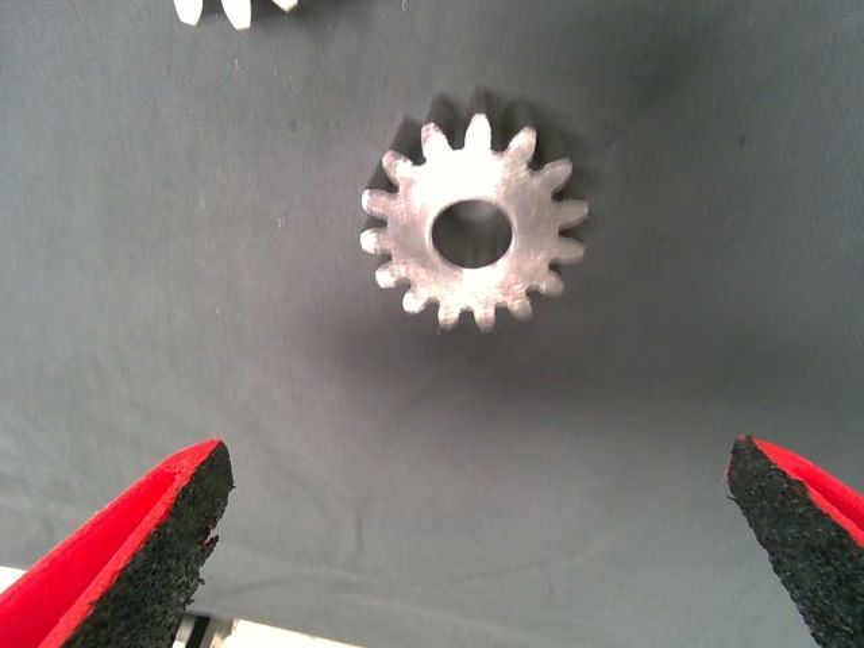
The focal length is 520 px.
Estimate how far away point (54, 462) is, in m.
0.183
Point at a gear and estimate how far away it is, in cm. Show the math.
Location: (475, 172)
Opposite edges: (470, 309), (478, 113)
Apparent span = sqrt((478 - 470)^2 + (309 - 113)^2) = 196 px
Actual span: about 3.7 cm
Distance from the camera = focal length * actual span / apparent span = 520 * 3.7 / 196 = 9.8 cm
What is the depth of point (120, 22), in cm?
10.2
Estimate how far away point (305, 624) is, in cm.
23.8
